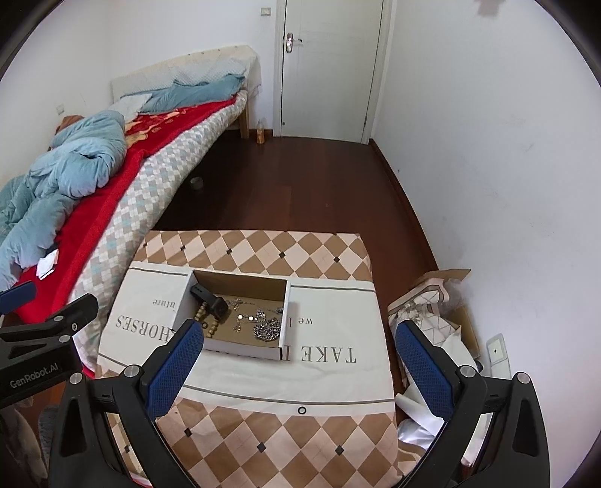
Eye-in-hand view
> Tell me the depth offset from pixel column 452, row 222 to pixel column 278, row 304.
-44.5 cm
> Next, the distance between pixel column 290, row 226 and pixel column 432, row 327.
84.7 cm
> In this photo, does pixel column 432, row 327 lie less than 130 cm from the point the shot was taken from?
Yes
